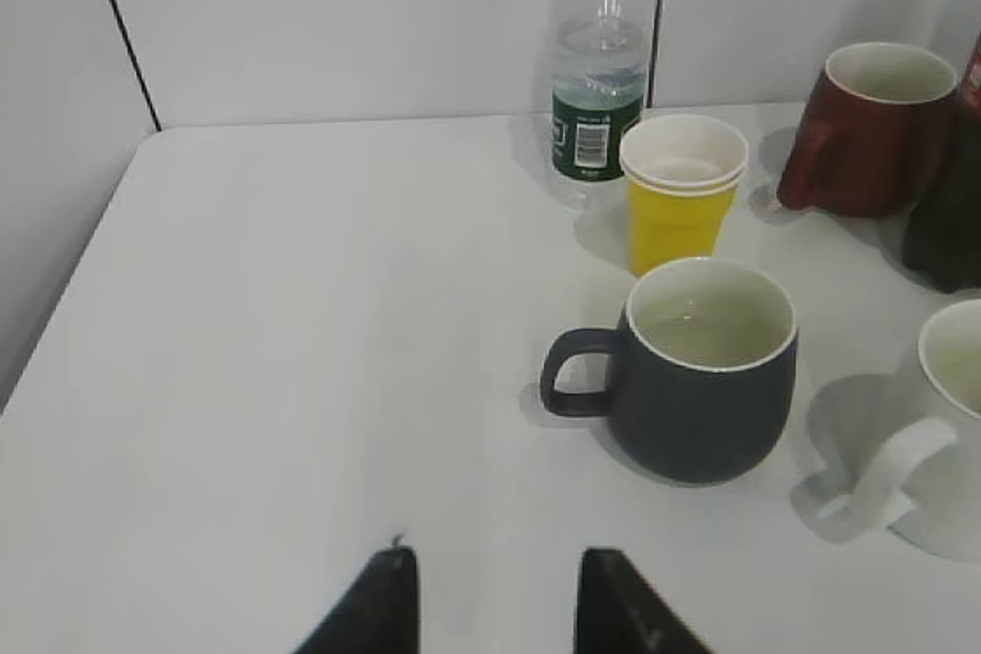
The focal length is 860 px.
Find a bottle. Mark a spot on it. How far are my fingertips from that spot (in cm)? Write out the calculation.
Where the fingertips would meet: pixel (493, 636), depth ≈ 12.0 cm
Bottle: pixel (604, 30), depth ≈ 51.8 cm
Forward = object depth - fingertip depth = 51.8 - 12.0 = 39.8 cm
Right of the fingertips ≈ 7.5 cm
Down from the fingertips ≈ -24.6 cm
Distance = sqrt(forward^2 + right^2 + down^2) = sqrt(39.8^2 + 7.5^2 + (-24.6)^2) = 47.4 cm
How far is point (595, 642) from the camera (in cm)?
10.0
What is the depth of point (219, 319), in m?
0.52
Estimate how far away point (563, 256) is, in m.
0.55
